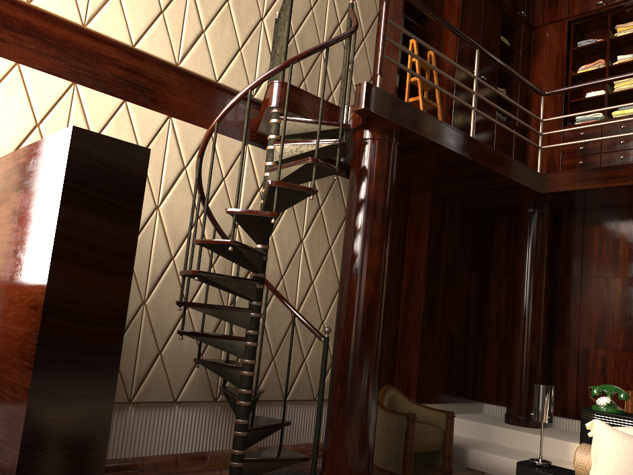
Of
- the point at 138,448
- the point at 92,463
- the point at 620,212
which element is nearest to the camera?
the point at 92,463

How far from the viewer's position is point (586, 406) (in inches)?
196

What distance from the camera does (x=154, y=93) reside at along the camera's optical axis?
3.80 meters

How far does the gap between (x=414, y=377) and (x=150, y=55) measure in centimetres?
324

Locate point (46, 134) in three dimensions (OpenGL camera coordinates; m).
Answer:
(-1.46, 0.56, -3.25)

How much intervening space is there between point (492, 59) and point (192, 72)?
225 centimetres

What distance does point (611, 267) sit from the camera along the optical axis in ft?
16.5

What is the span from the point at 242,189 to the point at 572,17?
3951mm

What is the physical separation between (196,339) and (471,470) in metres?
2.34

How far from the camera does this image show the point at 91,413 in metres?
2.13

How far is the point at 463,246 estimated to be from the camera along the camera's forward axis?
5524 mm

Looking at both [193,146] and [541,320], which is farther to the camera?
[541,320]

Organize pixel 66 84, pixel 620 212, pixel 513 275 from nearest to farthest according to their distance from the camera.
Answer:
1. pixel 66 84
2. pixel 620 212
3. pixel 513 275

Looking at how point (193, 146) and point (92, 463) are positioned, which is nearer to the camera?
point (92, 463)

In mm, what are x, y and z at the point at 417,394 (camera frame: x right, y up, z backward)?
(852, -1314, -4983)

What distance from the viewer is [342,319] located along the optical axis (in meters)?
3.63

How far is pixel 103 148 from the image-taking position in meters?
2.20

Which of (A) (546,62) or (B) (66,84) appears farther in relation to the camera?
(A) (546,62)

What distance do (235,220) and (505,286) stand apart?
11.3 feet

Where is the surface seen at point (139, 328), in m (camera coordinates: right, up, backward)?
(-1.06, -0.54, -3.57)

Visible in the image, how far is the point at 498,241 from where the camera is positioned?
5845mm

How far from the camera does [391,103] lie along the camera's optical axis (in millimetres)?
3624

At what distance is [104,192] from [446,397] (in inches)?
155
